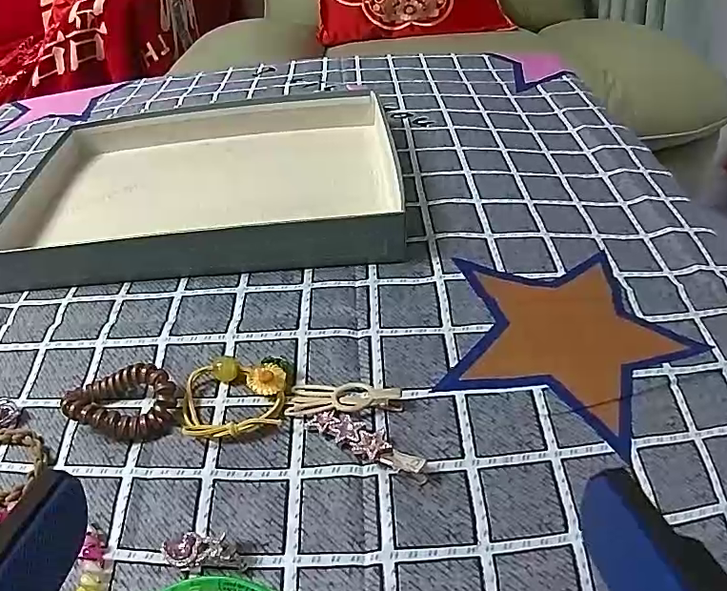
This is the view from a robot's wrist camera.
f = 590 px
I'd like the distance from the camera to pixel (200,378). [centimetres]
Estimated at 29.2 centimetres.
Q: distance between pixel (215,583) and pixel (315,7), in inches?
Around 48.0 inches.
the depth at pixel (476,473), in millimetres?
Maybe 245 millimetres.
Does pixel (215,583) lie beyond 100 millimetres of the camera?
Yes
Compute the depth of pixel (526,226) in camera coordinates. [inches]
About 15.3 inches.
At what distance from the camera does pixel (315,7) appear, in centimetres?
It's roughly 116.7 centimetres from the lens.
